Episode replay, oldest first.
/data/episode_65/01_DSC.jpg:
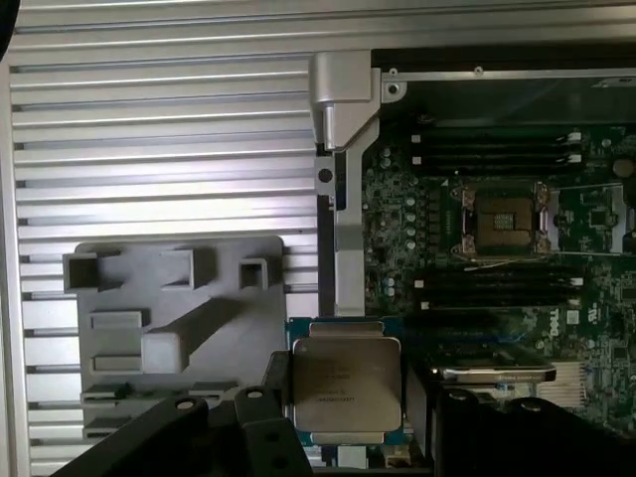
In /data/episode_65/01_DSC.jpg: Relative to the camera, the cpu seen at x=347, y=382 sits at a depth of 0.144 m.
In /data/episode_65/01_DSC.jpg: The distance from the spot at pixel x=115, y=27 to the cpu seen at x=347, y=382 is 0.439 m.
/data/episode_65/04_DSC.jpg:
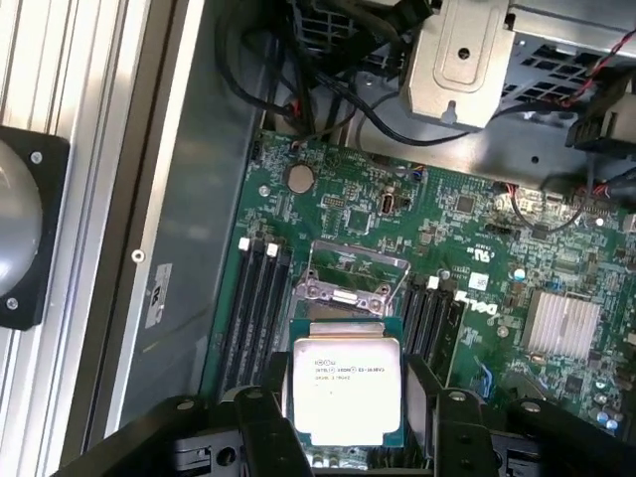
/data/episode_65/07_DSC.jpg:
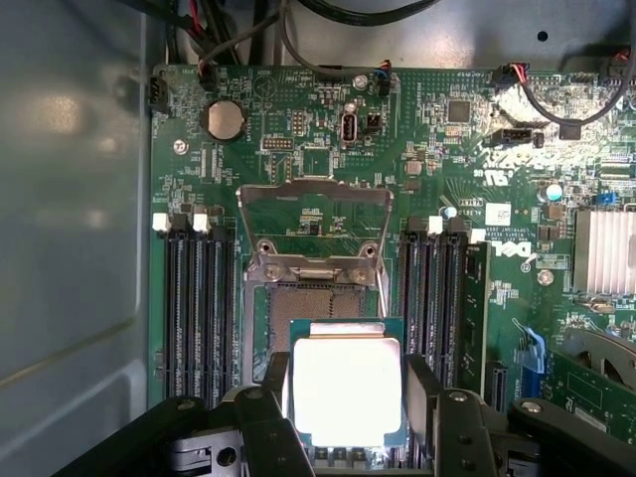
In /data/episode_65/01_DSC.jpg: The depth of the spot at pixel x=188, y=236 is 0.405 m.
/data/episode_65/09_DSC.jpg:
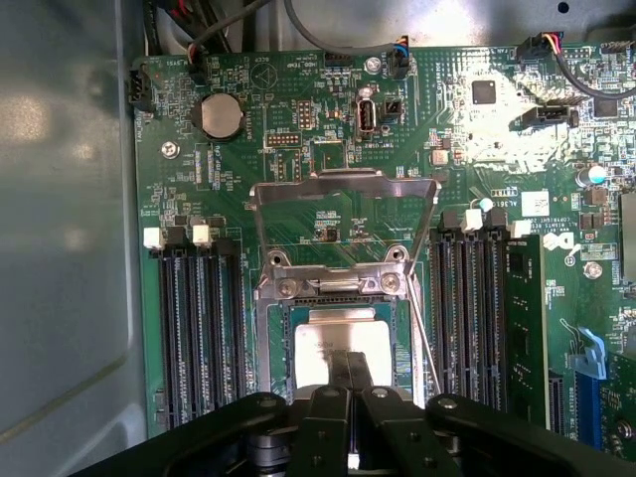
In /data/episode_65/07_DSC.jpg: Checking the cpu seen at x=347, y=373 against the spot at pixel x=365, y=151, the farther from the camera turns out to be the spot at pixel x=365, y=151.
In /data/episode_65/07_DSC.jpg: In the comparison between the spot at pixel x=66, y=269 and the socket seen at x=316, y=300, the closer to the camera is the spot at pixel x=66, y=269.
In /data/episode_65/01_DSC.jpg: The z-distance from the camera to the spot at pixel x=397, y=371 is 0.144 m.
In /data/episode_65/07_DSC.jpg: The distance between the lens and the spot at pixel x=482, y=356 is 0.176 m.
